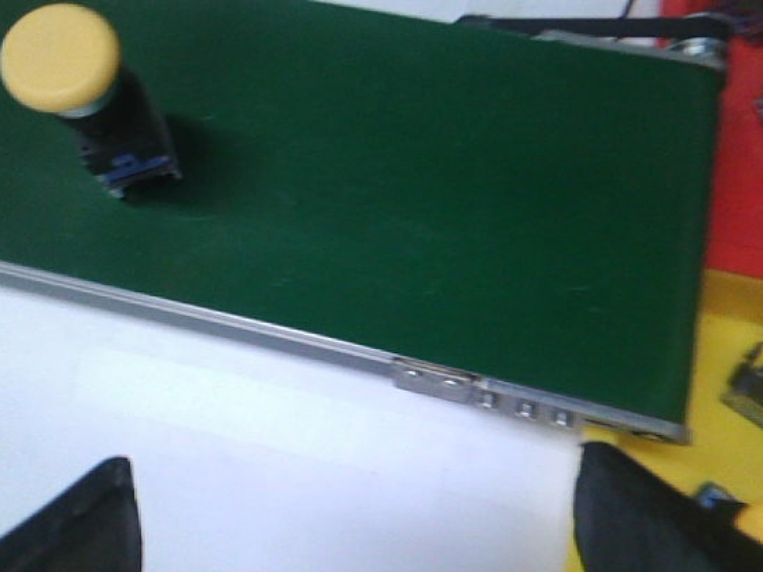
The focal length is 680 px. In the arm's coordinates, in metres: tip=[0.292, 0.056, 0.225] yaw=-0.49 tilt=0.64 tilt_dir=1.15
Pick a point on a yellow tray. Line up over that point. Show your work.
Yellow tray: pixel (709, 459)
Where the gripper would land: (393, 511)
Offset right in the image ≈ 0.145 m
Offset up in the image ≈ 0.021 m
Image right, in the arm's axes = (cos(yaw), sin(yaw)) = (cos(-0.49), sin(-0.49)) = (0.882, -0.471)
Image up, in the arm's axes = (-sin(yaw), cos(yaw)) = (0.471, 0.882)
Move = offset right * image right + offset up * image up = 0.145 * (0.882, -0.471) + 0.021 * (0.471, 0.882) = (0.138, -0.050) m
Goal = tip + move = (0.292, 0.056) + (0.138, -0.050) = (0.430, 0.006) m
Length of the move = sqrt(0.138^2 + (-0.050)^2) = 0.147 m
Lined up already (within 0.02 m)? 0.147 >= 0.02, so no
